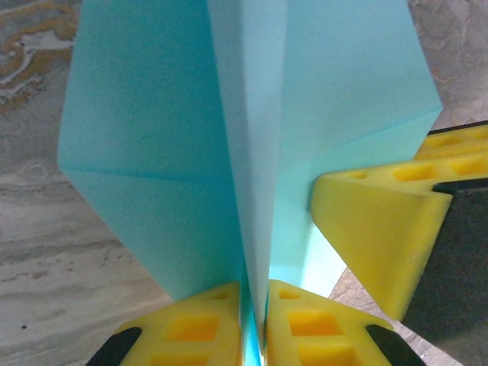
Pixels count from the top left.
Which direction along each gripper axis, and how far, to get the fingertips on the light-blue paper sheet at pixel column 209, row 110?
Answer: 1.1 centimeters left, then 5.6 centimeters up, then 0.7 centimeters forward
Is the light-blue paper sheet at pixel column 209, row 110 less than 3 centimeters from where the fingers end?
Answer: no
